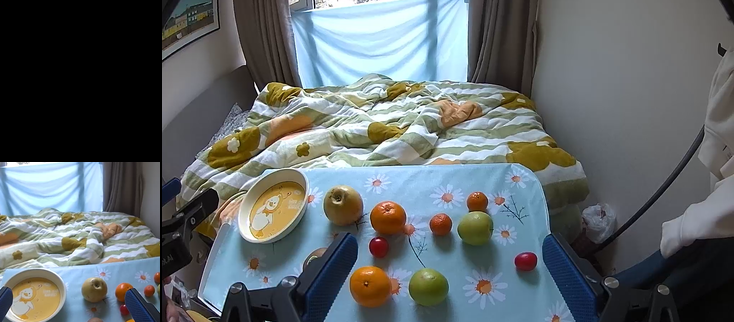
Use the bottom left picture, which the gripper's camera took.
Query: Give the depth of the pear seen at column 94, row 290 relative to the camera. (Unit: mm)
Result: Roughly 321 mm
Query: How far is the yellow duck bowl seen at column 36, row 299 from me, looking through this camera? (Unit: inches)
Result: Roughly 13.4 in
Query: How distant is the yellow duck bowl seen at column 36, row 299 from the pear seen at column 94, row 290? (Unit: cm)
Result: Roughly 16.8 cm
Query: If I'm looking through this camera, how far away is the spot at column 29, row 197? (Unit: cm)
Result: Roughly 145.9 cm
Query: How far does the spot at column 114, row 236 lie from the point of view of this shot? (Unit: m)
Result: Roughly 1.005 m
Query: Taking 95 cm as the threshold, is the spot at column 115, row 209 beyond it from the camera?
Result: Yes
